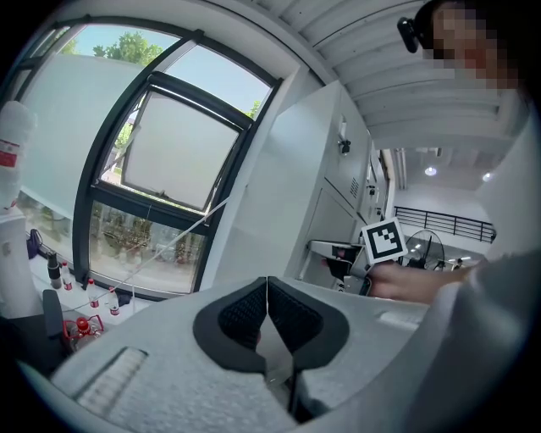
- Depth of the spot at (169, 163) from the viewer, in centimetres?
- It's about 72.4 centimeters away.
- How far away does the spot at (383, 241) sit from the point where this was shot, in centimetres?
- It's 17.2 centimeters away.
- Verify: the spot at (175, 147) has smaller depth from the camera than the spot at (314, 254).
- No.
